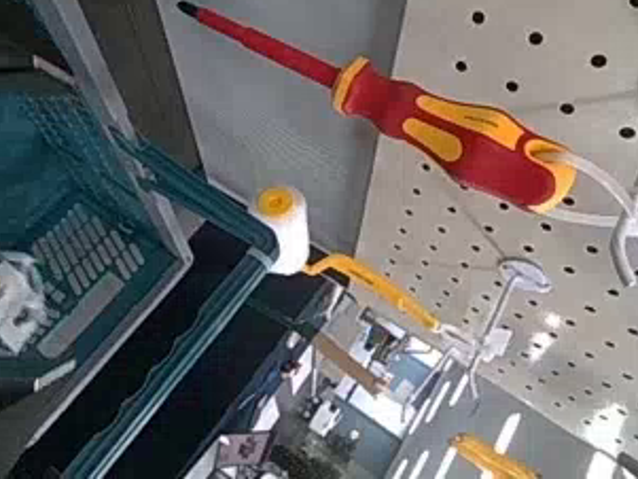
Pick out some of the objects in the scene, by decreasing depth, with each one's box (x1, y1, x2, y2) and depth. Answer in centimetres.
yellow handled tool: [301, 254, 441, 333]; 35.3 cm
metal pegboard hook: [468, 259, 551, 398]; 34.1 cm
white tape roll: [250, 187, 309, 276]; 32.8 cm
red yellow screwdriver: [178, 2, 577, 212]; 17.1 cm

